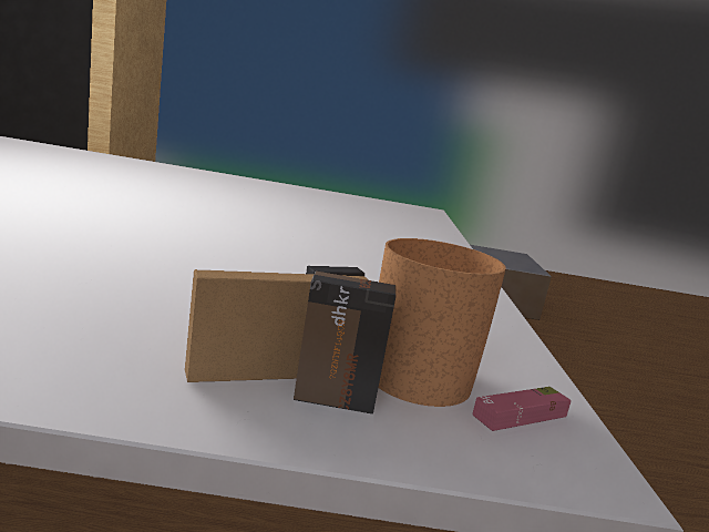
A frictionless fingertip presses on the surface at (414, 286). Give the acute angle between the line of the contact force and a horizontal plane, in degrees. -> 1°
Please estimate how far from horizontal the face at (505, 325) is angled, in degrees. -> 0°
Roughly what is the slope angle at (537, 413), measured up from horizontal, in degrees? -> 90°
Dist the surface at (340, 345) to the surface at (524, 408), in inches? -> 6.2 inches
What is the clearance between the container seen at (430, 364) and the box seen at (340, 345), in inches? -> 0.6 inches
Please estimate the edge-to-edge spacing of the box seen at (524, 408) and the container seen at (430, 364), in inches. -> 0.7 inches
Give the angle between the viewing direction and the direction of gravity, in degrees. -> 74°
